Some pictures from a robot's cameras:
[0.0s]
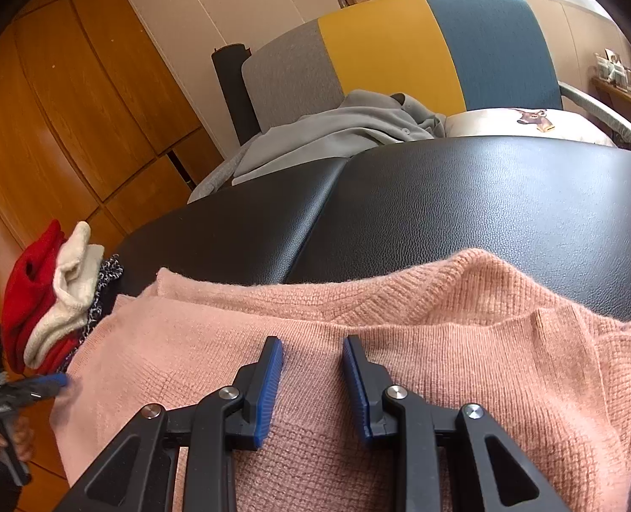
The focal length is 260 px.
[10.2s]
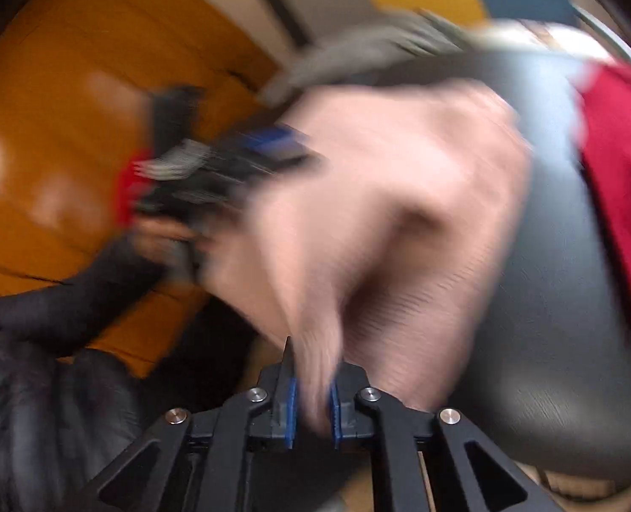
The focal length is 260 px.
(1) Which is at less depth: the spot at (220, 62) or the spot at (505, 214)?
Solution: the spot at (505, 214)
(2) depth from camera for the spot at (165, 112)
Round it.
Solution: around 15 cm
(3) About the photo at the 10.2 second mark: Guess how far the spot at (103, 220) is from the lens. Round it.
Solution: around 91 cm
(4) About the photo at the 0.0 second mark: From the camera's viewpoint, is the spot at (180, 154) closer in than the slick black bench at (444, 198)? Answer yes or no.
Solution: no
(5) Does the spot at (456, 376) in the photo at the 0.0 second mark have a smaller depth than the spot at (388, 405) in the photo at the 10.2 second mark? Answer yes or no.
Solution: no
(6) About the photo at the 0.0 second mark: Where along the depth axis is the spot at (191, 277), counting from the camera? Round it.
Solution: around 30 cm
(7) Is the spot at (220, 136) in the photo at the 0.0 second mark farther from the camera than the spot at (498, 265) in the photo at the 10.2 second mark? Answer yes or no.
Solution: yes
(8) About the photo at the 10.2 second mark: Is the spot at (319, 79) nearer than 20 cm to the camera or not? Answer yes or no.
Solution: no
